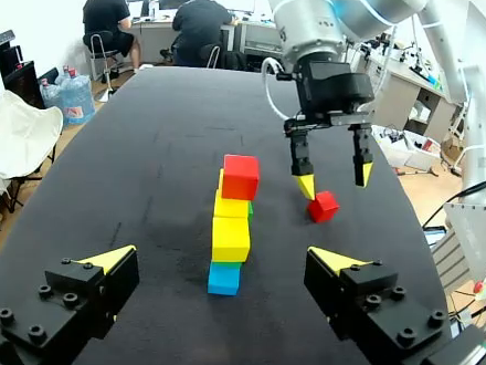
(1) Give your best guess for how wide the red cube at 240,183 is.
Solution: About 3.0 cm, judging by the image.
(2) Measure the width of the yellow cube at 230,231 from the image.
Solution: Roughly 3.0 cm.
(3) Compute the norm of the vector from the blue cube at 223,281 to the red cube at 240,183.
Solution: Best guess: 10.1 cm.
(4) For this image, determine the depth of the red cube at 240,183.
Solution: Depth: 20.1 cm.
